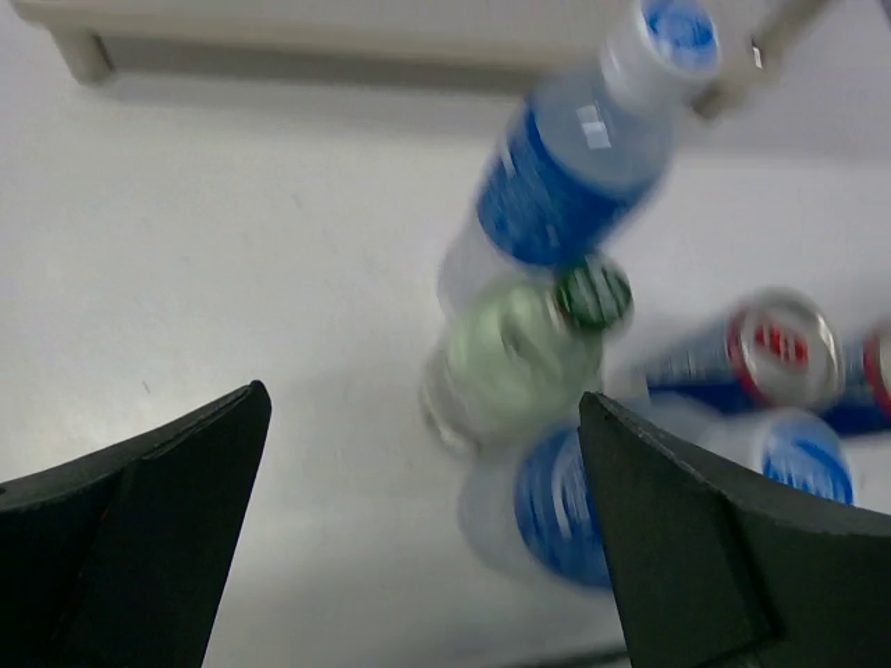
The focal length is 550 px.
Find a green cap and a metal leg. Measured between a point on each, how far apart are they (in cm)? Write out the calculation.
Green cap: at (592, 295), depth ≈ 17.2 cm
Metal leg: at (81, 49), depth ≈ 31.6 cm
Difference across the image ≈ 30.3 cm
Depth difference = 31.6 - 17.2 = 14.4 cm
Straight-line distance = √(difference across the image² + depth difference²) = √(30.3² + 14.4²) = 33.5 cm
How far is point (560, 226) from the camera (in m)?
0.22
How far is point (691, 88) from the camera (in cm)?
16.7
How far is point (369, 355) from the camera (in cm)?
32.4
